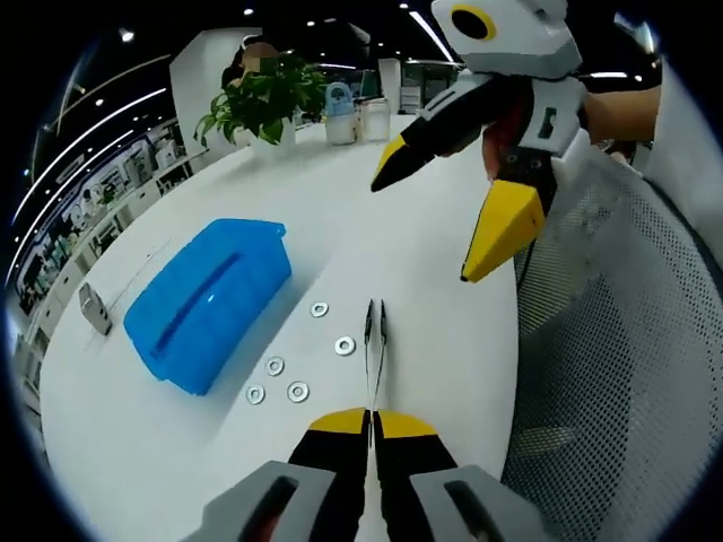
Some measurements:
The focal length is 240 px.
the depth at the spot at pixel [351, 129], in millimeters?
Estimated at 579 mm.
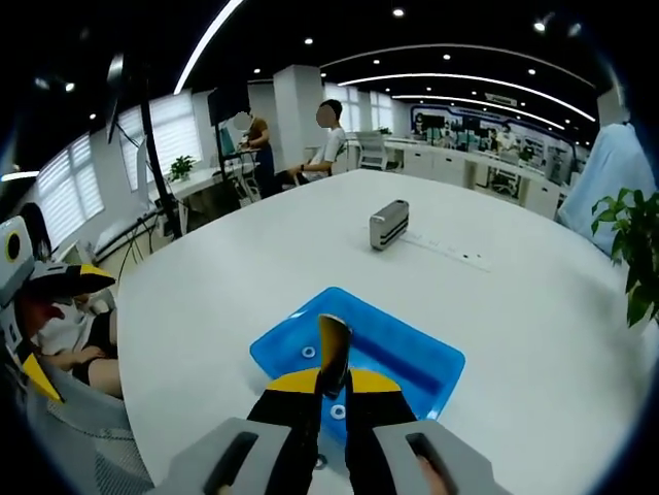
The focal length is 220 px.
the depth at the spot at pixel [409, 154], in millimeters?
Estimated at 2172 mm.
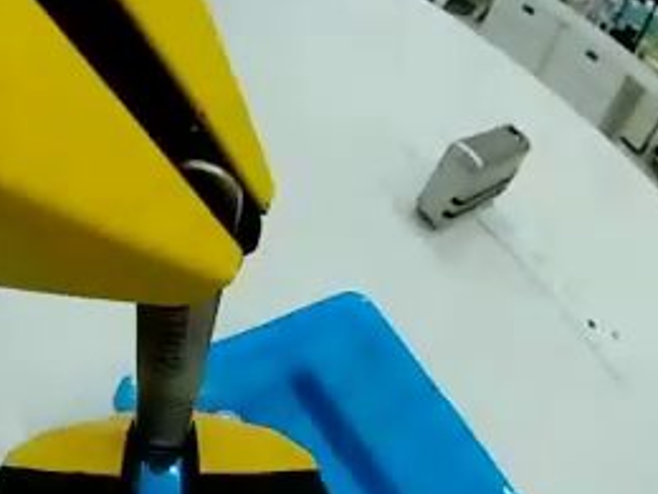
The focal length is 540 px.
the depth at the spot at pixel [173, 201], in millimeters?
Estimated at 38 mm.
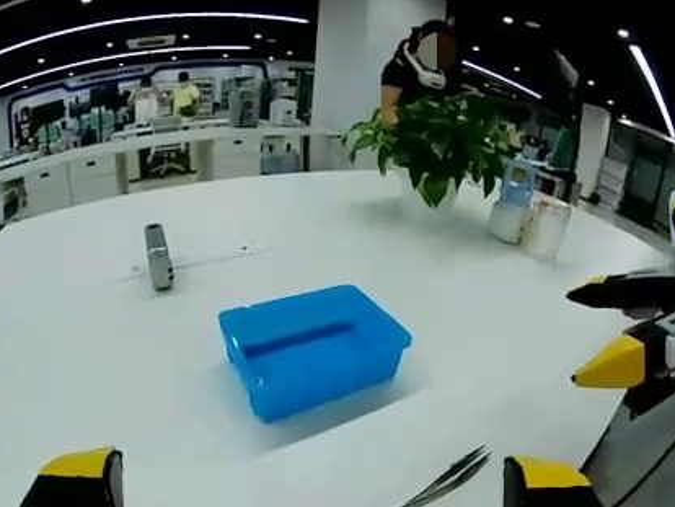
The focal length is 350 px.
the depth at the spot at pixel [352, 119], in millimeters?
Estimated at 3054 mm.
